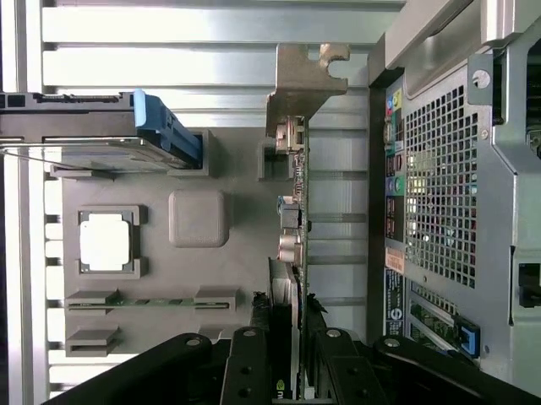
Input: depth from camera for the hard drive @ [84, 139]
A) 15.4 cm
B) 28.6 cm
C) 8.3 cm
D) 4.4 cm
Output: A) 15.4 cm
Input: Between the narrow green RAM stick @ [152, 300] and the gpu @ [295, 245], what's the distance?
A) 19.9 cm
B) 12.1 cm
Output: A) 19.9 cm
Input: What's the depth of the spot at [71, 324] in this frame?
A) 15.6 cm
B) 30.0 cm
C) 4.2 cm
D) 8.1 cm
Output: B) 30.0 cm
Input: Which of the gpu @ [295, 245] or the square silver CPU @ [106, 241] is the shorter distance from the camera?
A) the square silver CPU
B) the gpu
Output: B) the gpu
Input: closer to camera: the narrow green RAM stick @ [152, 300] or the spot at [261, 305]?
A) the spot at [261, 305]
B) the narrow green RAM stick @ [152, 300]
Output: A) the spot at [261, 305]
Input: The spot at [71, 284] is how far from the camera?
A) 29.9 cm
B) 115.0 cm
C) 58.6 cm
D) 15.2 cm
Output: A) 29.9 cm
